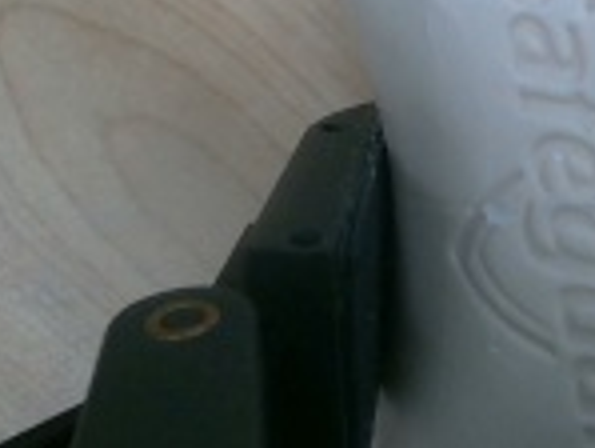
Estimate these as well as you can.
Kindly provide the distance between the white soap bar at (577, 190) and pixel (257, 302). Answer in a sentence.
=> Going straight from the white soap bar at (577, 190) to pixel (257, 302) covers 27 millimetres.
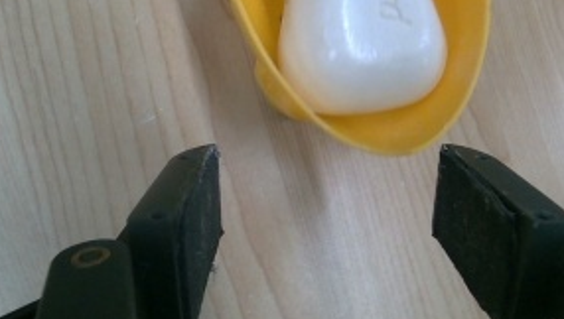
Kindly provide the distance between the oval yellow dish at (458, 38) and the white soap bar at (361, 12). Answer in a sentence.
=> Going straight from the oval yellow dish at (458, 38) to the white soap bar at (361, 12) covers 34 millimetres.
